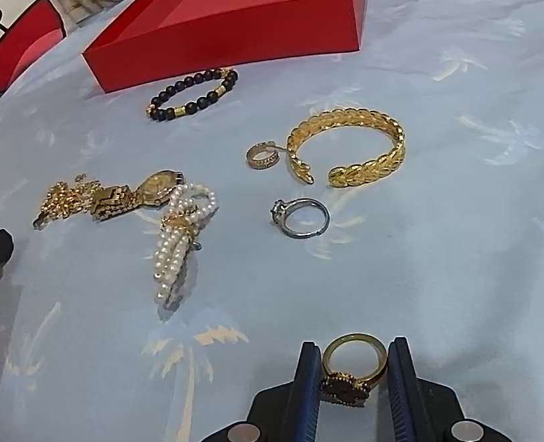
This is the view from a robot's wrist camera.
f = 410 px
Has the spot at pixel column 431, row 95 got more than 10 cm of space between it and the camera?
Yes
Find the distance between the spot at pixel column 394, row 187 and the camera. [cm]
17.4 cm
Check whether the distance from the camera to the spot at pixel column 357, row 133 is below 35 cm.
Yes
How much distance lies between the spot at pixel column 138, row 119 and the spot at pixel column 394, row 187, point to point? [cm]
20.4 cm
How far do you reckon the spot at pixel column 167, row 158 is from the spot at pixel column 177, row 220? [cm]
7.6 cm
Is the spot at pixel column 167, row 158 out past 30 cm from the camera?
No
